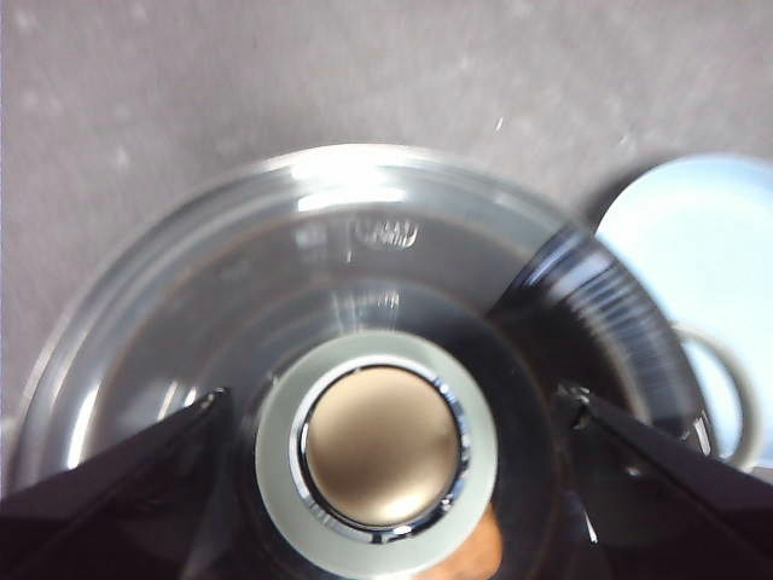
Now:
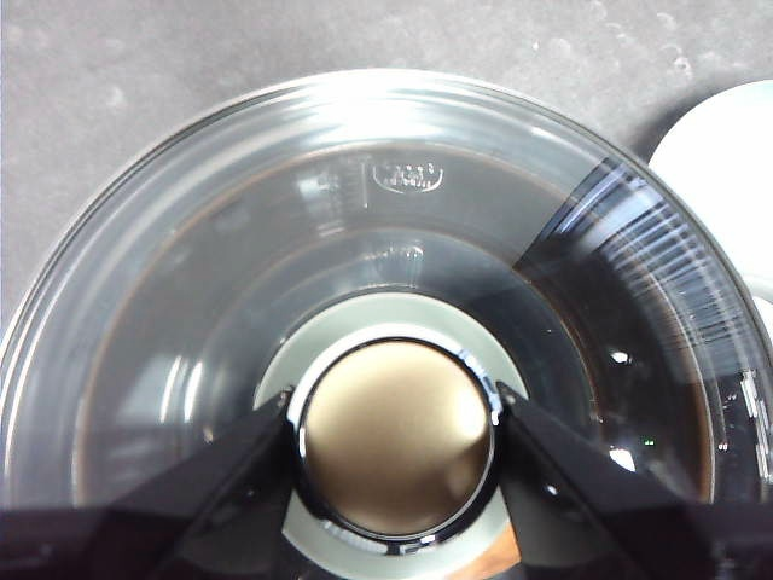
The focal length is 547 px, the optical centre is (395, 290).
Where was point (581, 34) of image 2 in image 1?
[539, 115]
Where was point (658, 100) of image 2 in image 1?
[607, 173]
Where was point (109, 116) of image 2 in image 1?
[113, 175]
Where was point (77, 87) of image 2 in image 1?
[86, 148]
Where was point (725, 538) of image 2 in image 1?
on the gripper
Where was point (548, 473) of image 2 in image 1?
on the gripper
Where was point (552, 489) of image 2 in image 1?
on the gripper
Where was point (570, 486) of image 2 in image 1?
on the gripper
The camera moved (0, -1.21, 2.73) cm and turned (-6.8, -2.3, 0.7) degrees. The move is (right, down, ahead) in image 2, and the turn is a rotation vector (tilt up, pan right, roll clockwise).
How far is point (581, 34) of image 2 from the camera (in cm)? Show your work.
In image 1: (539, 115)
Lens distortion: small
Corrected for the turn = (539, 115) rotated by (6.8, 2.3, -0.7) degrees = (568, 36)
Disparity in x = 568 − 581 = -13 px
Pixels from centre = 568 − 395 = 173 px
Depth = (focal length × move right − pixels from centre × move ahead) ÷ disparity = (547 × 0 − 173 × 2.73) ÷ (-13) = (0 − 472.29) ÷ (-13) = -472.29 ÷ (-13) = 36.3 cm
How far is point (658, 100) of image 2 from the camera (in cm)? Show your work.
In image 1: (607, 173)
Lens distortion: small
Corrected for the turn = (607, 173) rotated by (6.8, 2.3, -0.7) degrees = (639, 97)
Disparity in x = 639 − 658 = -19 px
Pixels from centre = 639 − 395 = 244 px
Depth = (focal length × move right − pixels from centre × move ahead) ÷ disparity = (547 × 0 − 244 × 2.73) ÷ (-19) = (0 − 666.12) ÷ (-19) = -666.12 ÷ (-19) = 35.1 cm
